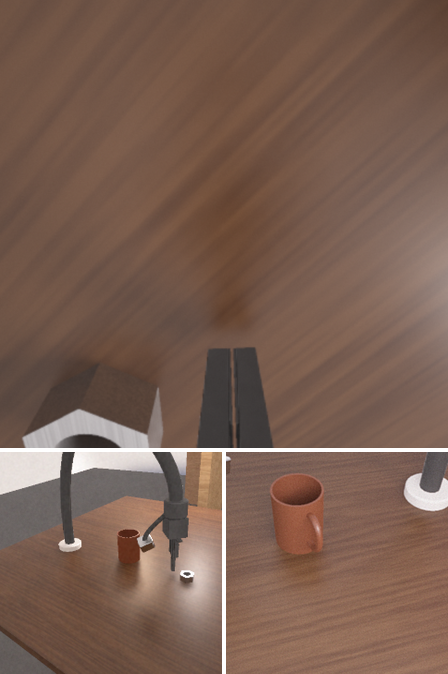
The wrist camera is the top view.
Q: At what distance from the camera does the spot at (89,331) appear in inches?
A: approx. 4.9 in
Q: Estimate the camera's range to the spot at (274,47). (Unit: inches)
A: approx. 3.8 in
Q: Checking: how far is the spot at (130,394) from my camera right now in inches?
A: approx. 4.9 in
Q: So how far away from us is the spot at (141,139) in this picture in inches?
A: approx. 4.1 in
